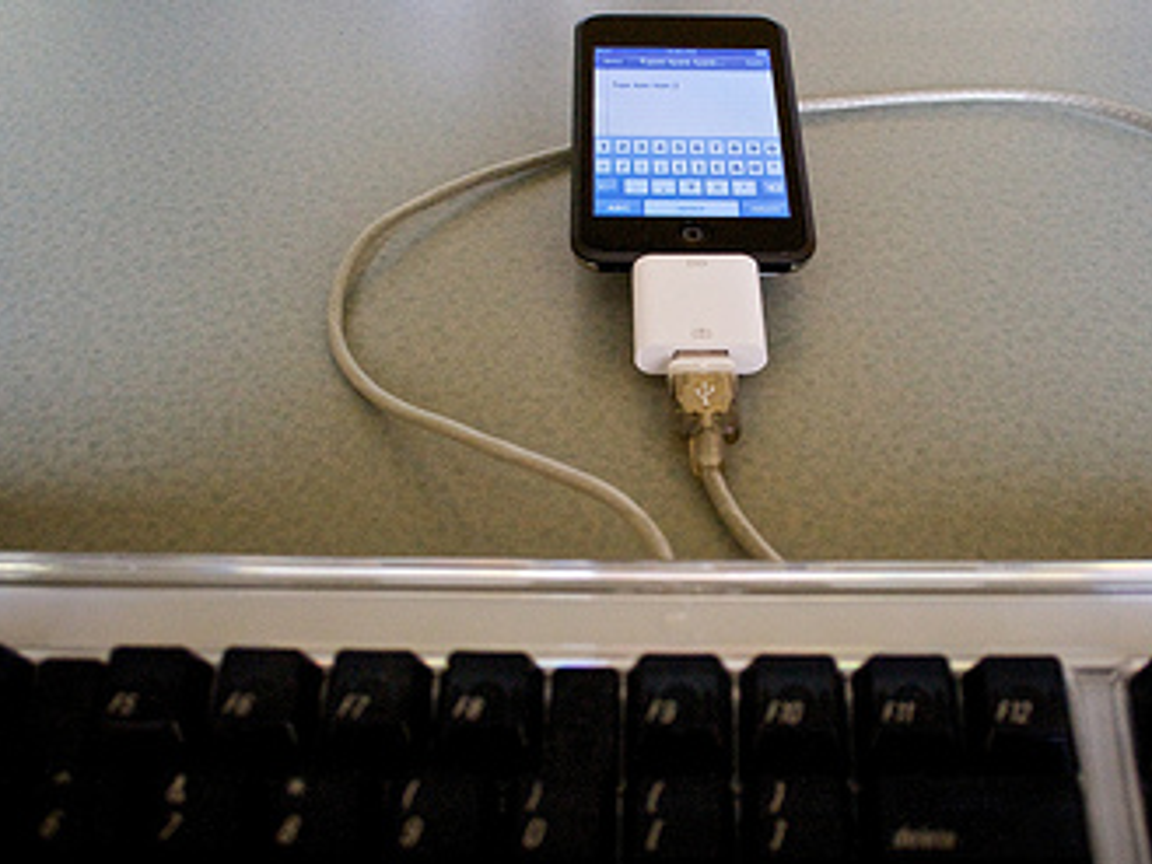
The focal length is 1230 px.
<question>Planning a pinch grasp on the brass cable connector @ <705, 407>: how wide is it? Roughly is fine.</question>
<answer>13 millimetres</answer>
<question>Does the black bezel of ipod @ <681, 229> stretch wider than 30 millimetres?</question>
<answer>yes</answer>
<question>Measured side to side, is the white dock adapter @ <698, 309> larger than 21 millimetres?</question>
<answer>yes</answer>
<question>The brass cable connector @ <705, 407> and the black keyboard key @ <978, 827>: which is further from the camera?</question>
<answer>the brass cable connector</answer>
